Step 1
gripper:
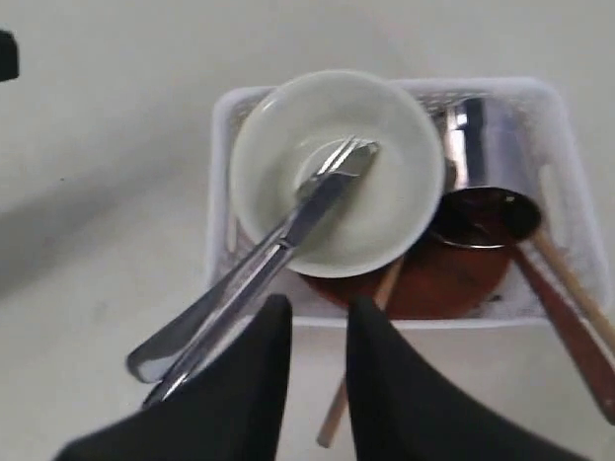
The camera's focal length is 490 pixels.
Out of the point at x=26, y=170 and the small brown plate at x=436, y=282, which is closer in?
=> small brown plate at x=436, y=282
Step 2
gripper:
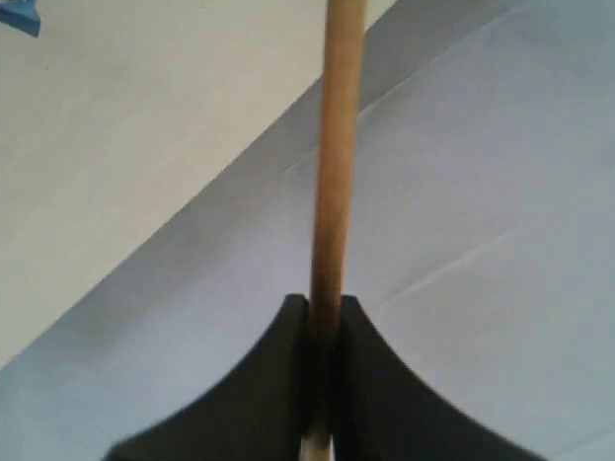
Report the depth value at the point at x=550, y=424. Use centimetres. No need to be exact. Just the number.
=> 60
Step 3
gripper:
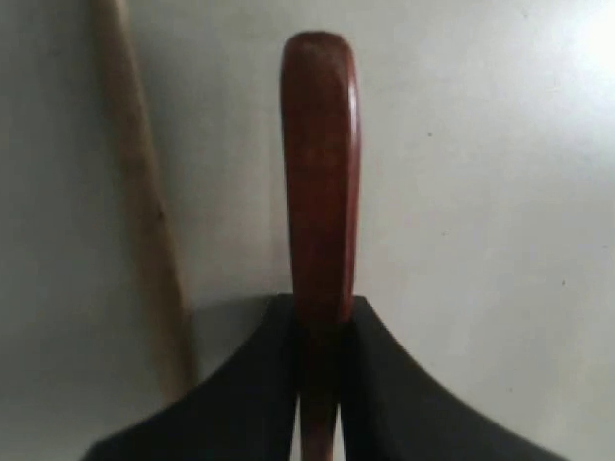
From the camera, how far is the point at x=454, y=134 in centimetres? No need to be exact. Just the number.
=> 14
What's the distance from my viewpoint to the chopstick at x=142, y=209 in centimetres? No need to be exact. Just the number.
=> 10
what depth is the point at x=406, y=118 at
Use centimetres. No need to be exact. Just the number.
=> 12
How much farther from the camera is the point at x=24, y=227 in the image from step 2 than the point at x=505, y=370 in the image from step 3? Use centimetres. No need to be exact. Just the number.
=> 23
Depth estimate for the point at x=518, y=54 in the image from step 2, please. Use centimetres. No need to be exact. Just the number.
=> 70
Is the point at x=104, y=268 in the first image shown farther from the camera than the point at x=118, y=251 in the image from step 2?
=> nope
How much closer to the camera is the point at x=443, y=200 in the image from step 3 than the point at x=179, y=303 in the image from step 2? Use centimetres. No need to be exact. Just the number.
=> 67
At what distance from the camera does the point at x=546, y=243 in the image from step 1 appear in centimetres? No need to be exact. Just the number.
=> 28
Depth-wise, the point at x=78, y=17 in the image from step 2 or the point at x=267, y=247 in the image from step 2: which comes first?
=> point at x=78, y=17 in the image from step 2
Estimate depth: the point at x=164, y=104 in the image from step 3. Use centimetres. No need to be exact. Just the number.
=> 9
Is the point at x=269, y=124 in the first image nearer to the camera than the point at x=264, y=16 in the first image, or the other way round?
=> point at x=269, y=124 in the first image
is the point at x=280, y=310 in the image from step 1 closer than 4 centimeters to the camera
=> nope
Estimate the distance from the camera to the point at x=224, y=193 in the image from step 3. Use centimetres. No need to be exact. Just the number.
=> 10
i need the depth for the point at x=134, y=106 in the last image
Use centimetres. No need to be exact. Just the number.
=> 9
